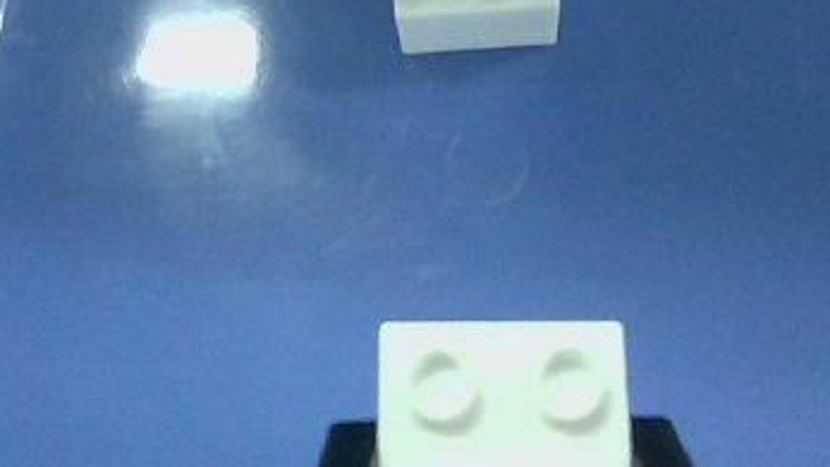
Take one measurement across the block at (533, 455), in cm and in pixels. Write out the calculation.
True size ~ 3.2 cm
Opposite edges: (379, 455), (630, 455)
Size in pixels = 630 - 379 = 251 px
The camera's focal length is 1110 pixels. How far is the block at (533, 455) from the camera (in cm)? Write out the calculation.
Depth = focal length * true size / size in pixels = 1110 * 3.2 / 251 = 14.2 cm
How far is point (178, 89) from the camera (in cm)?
23.2
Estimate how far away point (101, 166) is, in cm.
22.8
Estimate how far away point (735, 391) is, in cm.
20.4
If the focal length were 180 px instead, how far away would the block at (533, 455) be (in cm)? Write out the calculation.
Depth = focal length * true size / size in pixels = 180 * 3.2 / 251 = 2.3 cm
